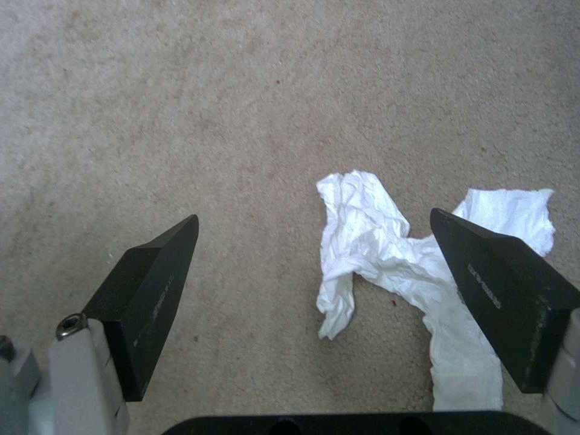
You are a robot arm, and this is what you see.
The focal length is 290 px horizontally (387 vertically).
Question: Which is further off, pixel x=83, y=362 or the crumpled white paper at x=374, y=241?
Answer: the crumpled white paper at x=374, y=241

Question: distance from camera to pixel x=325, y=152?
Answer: about 24.6 centimeters

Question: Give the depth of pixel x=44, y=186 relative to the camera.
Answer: about 27.6 centimeters

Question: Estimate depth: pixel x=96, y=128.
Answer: about 29.2 centimeters

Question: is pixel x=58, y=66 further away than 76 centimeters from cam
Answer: no

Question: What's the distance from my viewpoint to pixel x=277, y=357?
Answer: about 20.2 centimeters

